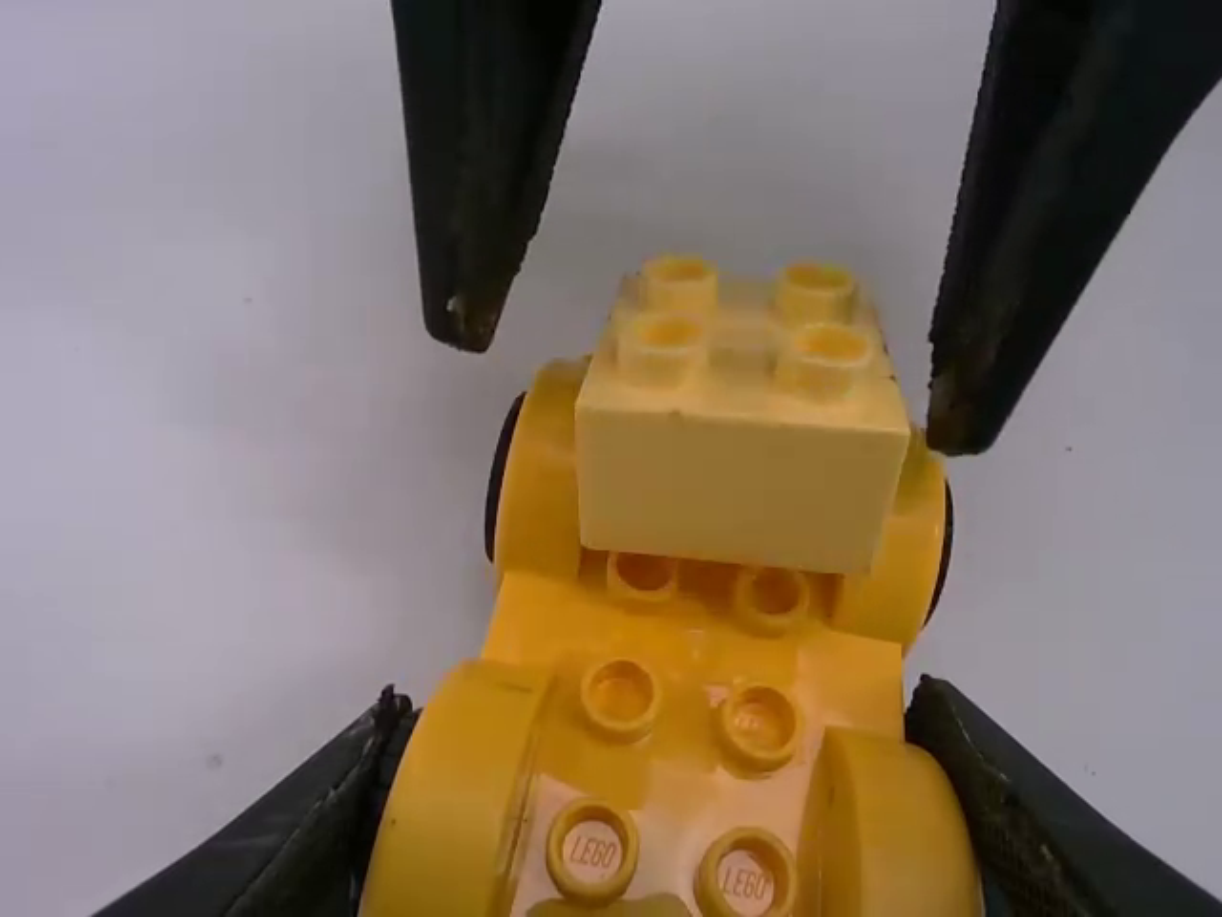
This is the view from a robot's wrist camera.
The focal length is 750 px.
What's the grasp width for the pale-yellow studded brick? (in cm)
3.3
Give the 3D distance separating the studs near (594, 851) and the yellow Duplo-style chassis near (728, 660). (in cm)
2.7
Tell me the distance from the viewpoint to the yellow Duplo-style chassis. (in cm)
9.1
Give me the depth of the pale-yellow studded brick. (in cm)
7.8
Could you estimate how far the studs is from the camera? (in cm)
7.7
